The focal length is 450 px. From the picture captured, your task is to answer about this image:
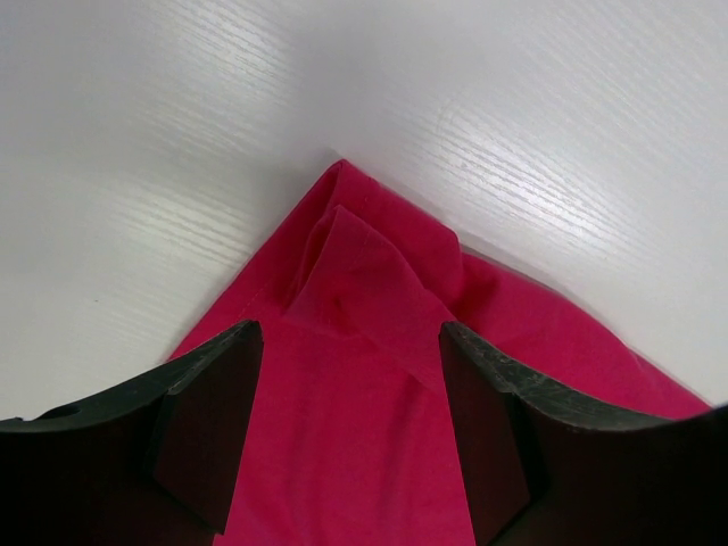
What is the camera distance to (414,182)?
0.192 metres

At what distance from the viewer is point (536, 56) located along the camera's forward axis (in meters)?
0.175

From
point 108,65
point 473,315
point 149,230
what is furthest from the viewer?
point 473,315

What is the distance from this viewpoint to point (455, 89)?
0.583 feet

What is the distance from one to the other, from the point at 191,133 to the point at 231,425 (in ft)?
0.383

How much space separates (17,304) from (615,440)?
0.774 feet

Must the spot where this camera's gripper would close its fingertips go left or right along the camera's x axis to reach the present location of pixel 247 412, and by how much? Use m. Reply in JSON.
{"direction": "left", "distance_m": 0.030}

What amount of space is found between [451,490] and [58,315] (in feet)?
0.774

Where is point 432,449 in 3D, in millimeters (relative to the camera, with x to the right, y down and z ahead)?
(38, 99, 259)

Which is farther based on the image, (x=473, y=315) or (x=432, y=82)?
(x=473, y=315)

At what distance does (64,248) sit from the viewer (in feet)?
0.618

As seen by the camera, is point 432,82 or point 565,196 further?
point 565,196

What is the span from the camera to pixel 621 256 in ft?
0.713

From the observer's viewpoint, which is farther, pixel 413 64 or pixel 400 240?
pixel 400 240

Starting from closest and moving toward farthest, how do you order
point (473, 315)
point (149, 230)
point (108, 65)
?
point (108, 65) → point (149, 230) → point (473, 315)

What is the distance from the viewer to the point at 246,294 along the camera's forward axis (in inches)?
7.99

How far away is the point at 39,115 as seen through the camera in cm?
16.6

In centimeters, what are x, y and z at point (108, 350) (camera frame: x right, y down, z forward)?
(-12.3, 3.4, 21.1)

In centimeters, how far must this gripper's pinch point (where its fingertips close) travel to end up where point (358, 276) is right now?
5.1

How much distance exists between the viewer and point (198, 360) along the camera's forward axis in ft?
0.343

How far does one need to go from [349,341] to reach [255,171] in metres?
0.091

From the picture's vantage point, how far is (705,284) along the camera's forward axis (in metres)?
0.230

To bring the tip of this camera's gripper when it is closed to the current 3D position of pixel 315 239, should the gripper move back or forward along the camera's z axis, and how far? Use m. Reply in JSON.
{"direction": "forward", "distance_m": 0.043}

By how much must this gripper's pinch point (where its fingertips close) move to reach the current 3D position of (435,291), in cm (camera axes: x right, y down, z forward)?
(3.7, -1.0, 5.8)

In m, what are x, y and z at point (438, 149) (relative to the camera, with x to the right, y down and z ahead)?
(0.030, -0.055, 0.187)

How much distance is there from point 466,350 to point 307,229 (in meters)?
0.103

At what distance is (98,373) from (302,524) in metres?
0.150
